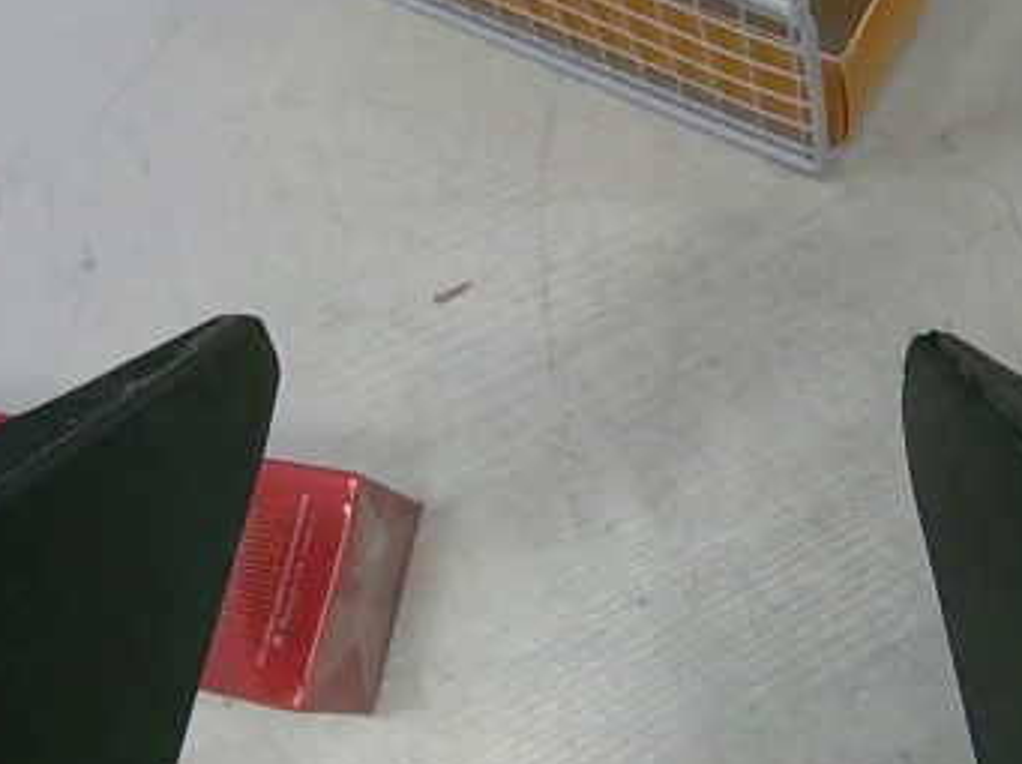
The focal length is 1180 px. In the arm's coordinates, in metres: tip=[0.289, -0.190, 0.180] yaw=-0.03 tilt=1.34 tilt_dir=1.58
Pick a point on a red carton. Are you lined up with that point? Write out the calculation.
Red carton: at (307, 618)
Going straight down, the gripper lands at: (736, 568)
Gap right in the image ≈ -0.095 m
Gap up in the image ≈ -0.015 m
Image right, in the arm's axes = (cos(yaw), sin(yaw)) = (cos(-0.03), sin(-0.03)) = (1.000, -0.030)
Image up, in the arm's axes = (-sin(yaw), cos(yaw)) = (0.030, 1.000)
Move = gap right × image right + gap up × image up = -0.095 × (1.000, -0.030) + (-0.015) × (0.030, 1.000) = (-0.095, -0.012) m
New position = tip + move = (0.289, -0.190) + (-0.095, -0.012) = (0.194, -0.202) m
Length of the move = √((-0.095)² + (-0.012)²) = 0.096 m
Lined up (within 0.02 m)? 0.096 ≥ 0.02, so no
